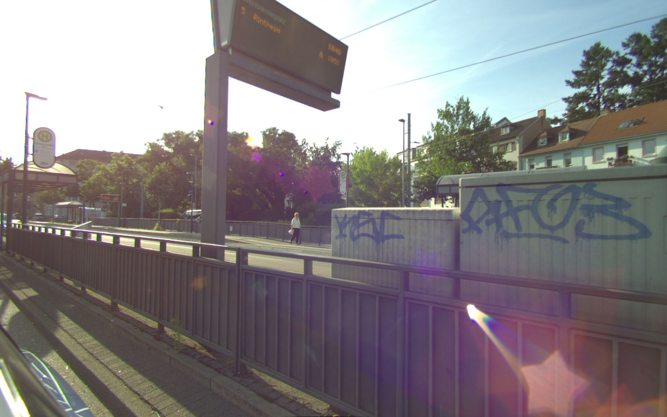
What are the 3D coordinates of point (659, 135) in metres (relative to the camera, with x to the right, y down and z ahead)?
(32.41, -6.84, 33.91)

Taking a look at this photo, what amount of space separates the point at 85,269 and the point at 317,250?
9441 mm

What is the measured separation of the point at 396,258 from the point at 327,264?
2.48 m

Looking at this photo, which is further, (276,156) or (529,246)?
(276,156)

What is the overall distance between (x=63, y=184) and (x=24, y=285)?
8.57 m

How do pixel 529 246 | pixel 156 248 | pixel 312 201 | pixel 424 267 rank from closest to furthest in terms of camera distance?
pixel 312 201 < pixel 424 267 < pixel 529 246 < pixel 156 248

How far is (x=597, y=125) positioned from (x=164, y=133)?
55.0 metres

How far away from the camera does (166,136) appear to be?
48603mm

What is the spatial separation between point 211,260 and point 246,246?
5319 millimetres

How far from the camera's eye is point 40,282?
21.6 feet

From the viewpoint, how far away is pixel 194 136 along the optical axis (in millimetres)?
52067

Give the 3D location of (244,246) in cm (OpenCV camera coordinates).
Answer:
(-424, 191, 1755)

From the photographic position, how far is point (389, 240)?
1535 centimetres

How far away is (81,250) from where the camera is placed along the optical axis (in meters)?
5.57

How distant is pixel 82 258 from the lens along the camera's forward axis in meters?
5.44

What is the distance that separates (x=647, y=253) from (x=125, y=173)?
222 feet

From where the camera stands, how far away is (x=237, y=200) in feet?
140

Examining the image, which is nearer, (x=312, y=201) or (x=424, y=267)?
(x=312, y=201)

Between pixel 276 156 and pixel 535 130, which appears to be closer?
pixel 276 156

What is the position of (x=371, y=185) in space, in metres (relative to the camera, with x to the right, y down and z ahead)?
(3.75, -1.80, 29.86)

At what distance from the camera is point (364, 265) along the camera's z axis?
441 inches

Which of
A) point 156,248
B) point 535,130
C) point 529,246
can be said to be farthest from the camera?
point 535,130

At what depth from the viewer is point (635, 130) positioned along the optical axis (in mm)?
35887
